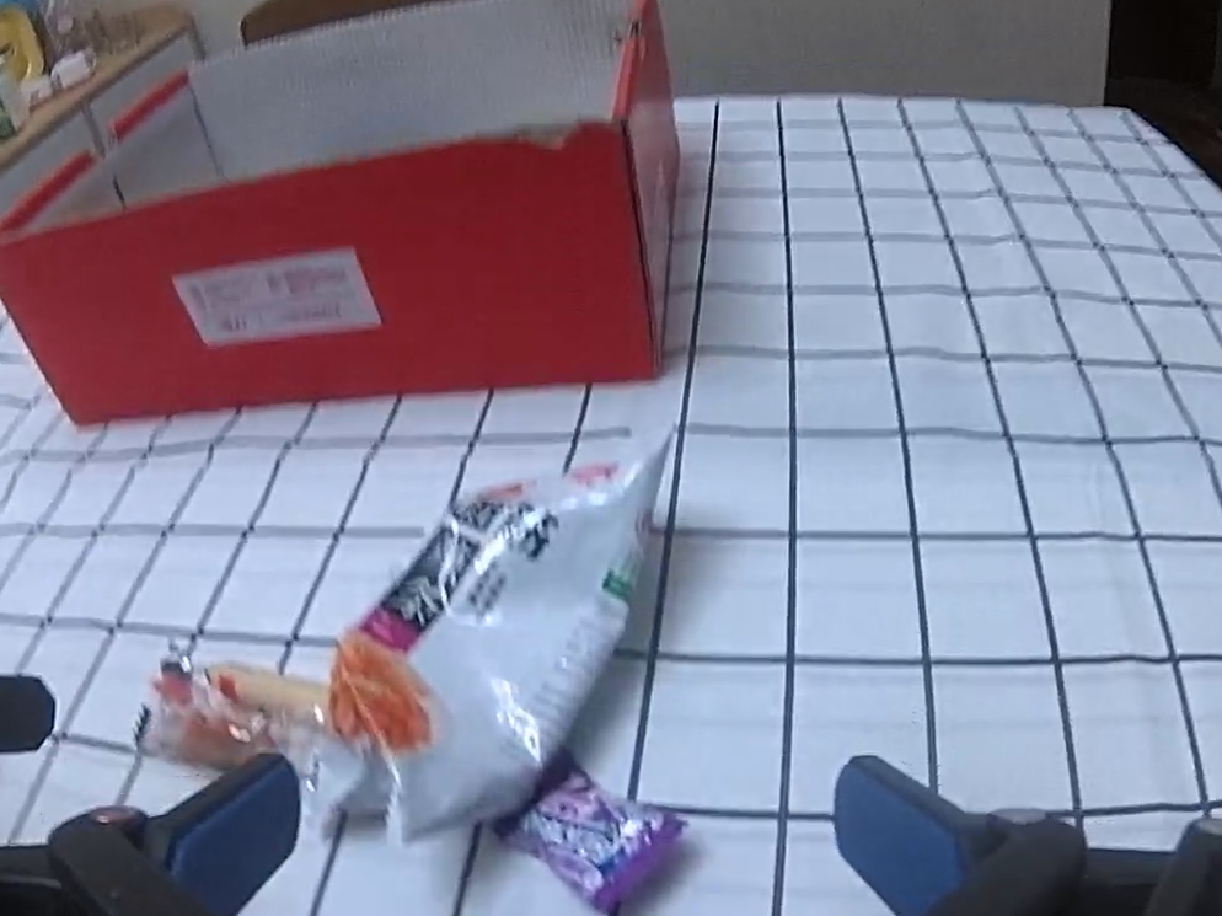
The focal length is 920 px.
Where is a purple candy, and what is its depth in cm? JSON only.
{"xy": [599, 839], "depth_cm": 20.6}
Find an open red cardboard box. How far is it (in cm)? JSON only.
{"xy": [347, 292], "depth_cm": 31.6}
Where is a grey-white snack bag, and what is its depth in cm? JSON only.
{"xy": [519, 623], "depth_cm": 23.3}
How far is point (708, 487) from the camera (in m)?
0.295
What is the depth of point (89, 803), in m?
0.247
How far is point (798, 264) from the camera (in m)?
0.379
